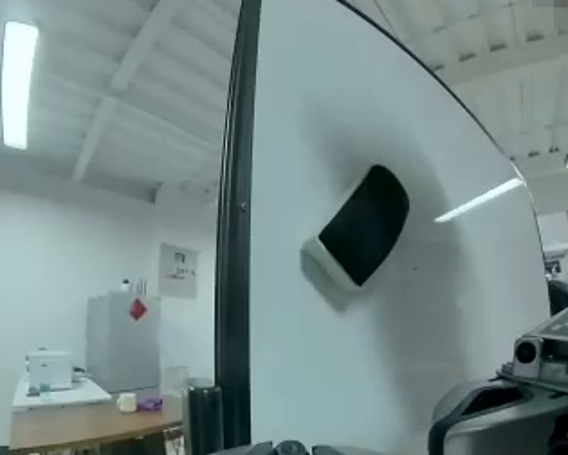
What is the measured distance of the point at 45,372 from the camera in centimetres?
126.8

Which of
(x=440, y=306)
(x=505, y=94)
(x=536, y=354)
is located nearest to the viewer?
(x=536, y=354)

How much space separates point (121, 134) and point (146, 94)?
558mm

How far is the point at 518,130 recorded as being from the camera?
7.259 ft

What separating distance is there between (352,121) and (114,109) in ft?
7.317

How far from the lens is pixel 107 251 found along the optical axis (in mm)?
2642

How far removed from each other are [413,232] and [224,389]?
272 millimetres

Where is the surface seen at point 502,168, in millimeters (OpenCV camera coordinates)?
(632, -209, 702)

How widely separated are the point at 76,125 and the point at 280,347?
9.390ft

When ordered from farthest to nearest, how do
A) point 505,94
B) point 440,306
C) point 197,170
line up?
point 197,170 → point 505,94 → point 440,306

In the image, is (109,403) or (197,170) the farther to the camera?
(197,170)

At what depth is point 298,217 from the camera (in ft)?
0.733

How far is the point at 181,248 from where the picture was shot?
3155mm

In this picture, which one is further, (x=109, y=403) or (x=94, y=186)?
(x=94, y=186)

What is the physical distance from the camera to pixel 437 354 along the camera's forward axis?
271 mm

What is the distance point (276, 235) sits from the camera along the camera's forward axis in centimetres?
20.6

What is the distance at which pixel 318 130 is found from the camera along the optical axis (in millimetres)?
277

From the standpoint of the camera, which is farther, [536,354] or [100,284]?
[100,284]

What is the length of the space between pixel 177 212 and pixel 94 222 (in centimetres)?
94.7

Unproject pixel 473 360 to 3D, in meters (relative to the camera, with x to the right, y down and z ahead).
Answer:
(0.284, 0.180, 0.320)

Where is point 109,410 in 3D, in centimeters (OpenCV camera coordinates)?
(-98.9, 93.8, 112.6)

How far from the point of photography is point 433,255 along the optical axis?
0.323 m

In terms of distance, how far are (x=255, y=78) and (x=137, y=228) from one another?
10.338 feet
